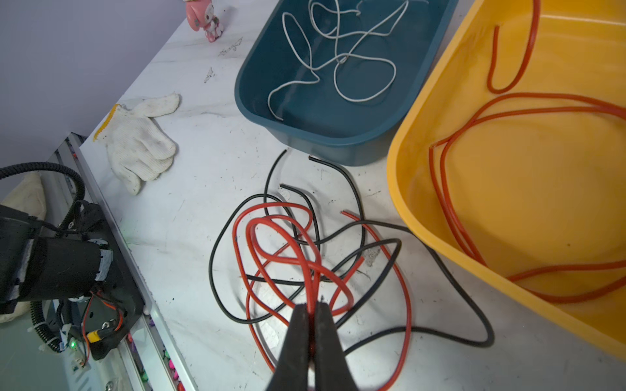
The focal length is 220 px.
distance camera pixel (559,102)
Use a full sentence.

The scene depth at pixel (559,102) is 172 millimeters.

How far off is pixel (559,102) from pixel (382,58)? Tell me briefly.

Straight-line distance, pixel (382,58) to pixel (559,102): 150 millimeters.

So how far is pixel (168,118) from pixel (461,184)? Use a full sentence.

The straight-line distance between pixel (168,118) and pixel (461,184) is 391 millimeters.

please estimate depth for pixel (249,185)
Use a full sentence.

The photo places pixel (249,185) at a depth of 250 millimeters.

When you look at this photo, can you tell me which of the two, pixel (382,58) or pixel (168,118), is positioned farther away from the camera that took it? Use a full sentence.

For pixel (382,58) versus pixel (168,118), the deeper object is pixel (168,118).

